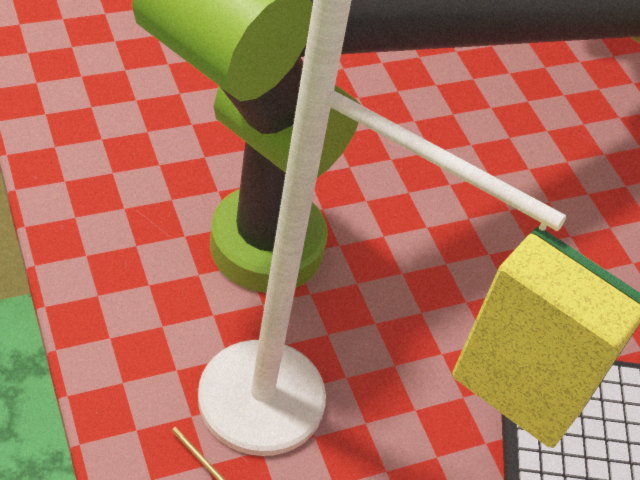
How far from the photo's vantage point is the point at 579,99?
1.178 m

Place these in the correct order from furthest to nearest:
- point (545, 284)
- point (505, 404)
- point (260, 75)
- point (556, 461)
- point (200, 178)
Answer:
point (200, 178) > point (556, 461) > point (260, 75) > point (505, 404) > point (545, 284)

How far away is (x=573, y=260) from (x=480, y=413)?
14.74 inches

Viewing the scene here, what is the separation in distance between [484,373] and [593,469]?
0.309 m

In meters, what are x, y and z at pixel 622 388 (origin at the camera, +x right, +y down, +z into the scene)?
(0.261, 0.128, 0.929)

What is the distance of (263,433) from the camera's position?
85.7cm

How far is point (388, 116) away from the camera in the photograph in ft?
3.679

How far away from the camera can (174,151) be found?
1.051m

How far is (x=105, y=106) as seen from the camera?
1.077 metres

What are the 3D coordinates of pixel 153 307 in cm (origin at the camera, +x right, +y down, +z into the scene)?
(-14.4, 5.8, 93.4)

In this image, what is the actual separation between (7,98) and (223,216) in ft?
0.894

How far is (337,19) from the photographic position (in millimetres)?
568

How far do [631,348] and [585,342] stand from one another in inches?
18.05

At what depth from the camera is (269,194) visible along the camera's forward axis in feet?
2.909

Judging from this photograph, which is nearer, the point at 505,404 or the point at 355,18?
the point at 505,404

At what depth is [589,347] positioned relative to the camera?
54.4cm

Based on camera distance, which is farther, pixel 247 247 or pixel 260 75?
pixel 247 247
